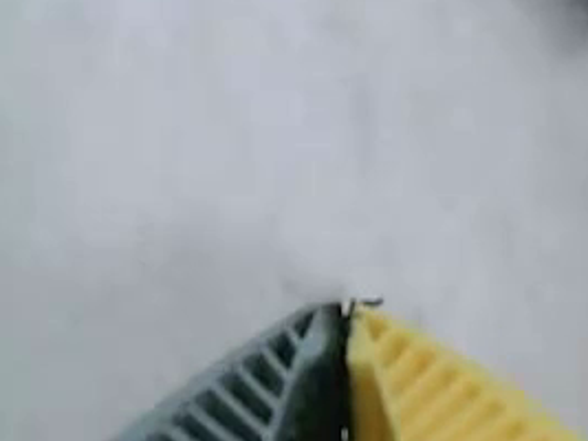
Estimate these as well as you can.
Find the real distance, not the image one, between the spot at (419, 406) and the spot at (170, 199).
Answer: about 7.9 cm
Need to know the nearer one: the spot at (419, 406) or the spot at (75, 294).
Answer: the spot at (419, 406)
how far apart the spot at (487, 276) and the spot at (547, 65)
Answer: about 4.0 cm
Give the depth of the spot at (245, 113) relative to the camera.
Answer: about 18.2 cm
